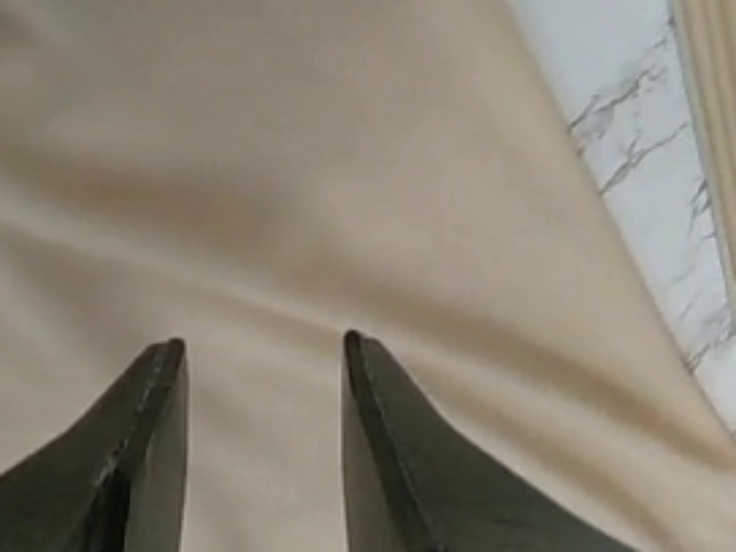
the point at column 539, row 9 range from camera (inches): 7.9
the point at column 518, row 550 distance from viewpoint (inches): 3.0
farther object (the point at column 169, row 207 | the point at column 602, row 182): point at column 602, row 182
